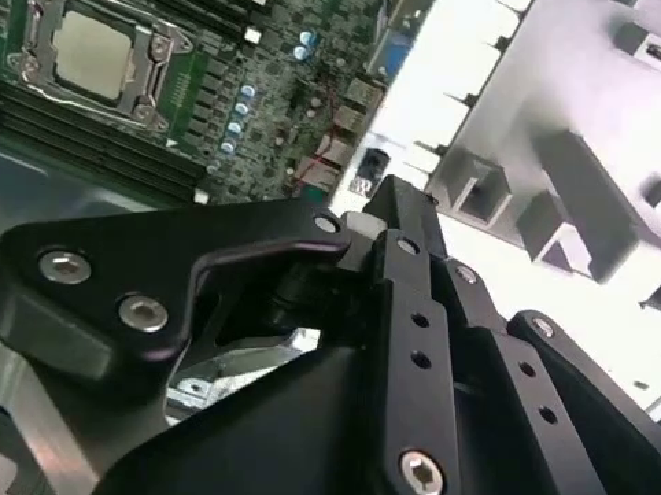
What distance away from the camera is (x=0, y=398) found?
0.083 meters

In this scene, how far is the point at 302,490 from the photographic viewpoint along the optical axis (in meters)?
0.066

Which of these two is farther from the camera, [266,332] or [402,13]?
[402,13]

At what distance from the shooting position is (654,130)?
13.32 inches

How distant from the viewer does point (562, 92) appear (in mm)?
333

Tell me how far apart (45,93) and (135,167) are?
69 millimetres

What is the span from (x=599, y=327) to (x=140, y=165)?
380 millimetres

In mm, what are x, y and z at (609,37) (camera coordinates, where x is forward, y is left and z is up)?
(312, -168, 126)

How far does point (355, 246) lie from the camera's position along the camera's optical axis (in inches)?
4.90

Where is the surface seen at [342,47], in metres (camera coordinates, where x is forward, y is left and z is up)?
(0.320, -0.007, 0.119)

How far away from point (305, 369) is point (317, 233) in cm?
3.5

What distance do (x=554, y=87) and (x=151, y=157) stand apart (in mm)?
267

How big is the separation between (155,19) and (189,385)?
0.688 ft

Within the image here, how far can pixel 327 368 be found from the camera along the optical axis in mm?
86

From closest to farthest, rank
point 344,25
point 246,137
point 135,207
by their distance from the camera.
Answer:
point 344,25, point 246,137, point 135,207

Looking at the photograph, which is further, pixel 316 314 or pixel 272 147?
pixel 272 147

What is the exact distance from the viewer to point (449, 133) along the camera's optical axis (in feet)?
1.186

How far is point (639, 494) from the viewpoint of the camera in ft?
0.294

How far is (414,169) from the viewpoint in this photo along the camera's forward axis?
1.243 ft

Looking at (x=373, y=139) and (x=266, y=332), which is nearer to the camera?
(x=266, y=332)

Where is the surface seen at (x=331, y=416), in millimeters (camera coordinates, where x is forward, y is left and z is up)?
(78, 0, -24)

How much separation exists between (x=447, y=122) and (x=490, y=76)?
0.132ft

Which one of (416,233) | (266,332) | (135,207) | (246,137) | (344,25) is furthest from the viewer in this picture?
(135,207)
